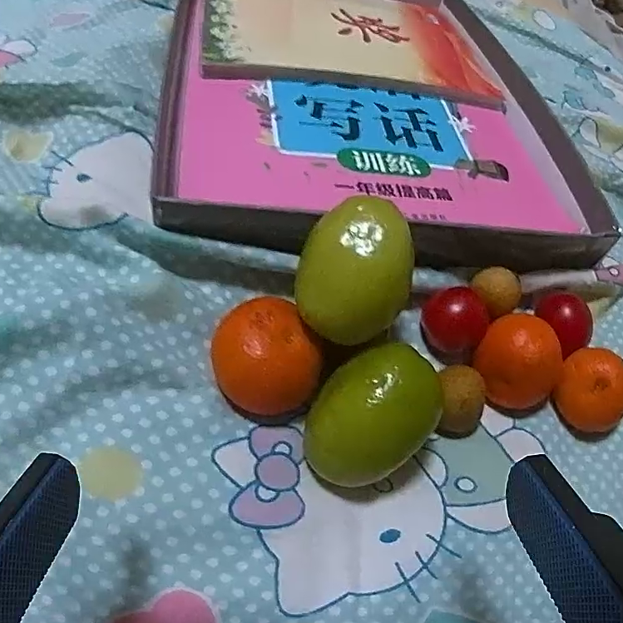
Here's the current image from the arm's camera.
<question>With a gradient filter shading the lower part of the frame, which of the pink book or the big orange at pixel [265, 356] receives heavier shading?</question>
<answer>the big orange</answer>
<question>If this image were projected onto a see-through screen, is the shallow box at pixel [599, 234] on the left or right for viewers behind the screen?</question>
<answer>left</answer>
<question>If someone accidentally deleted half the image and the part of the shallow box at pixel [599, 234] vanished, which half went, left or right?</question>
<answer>right</answer>
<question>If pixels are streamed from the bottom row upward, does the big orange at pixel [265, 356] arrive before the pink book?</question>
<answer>yes</answer>
